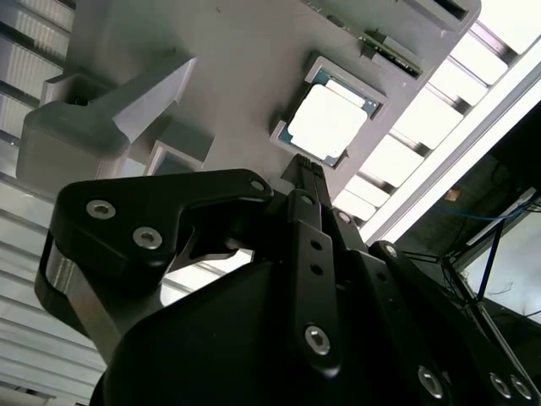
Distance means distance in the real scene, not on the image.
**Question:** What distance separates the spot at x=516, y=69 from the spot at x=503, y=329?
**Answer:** About 182.4 cm.

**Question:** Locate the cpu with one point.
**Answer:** x=329, y=118

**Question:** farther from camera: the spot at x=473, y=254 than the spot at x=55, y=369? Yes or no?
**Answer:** Yes.

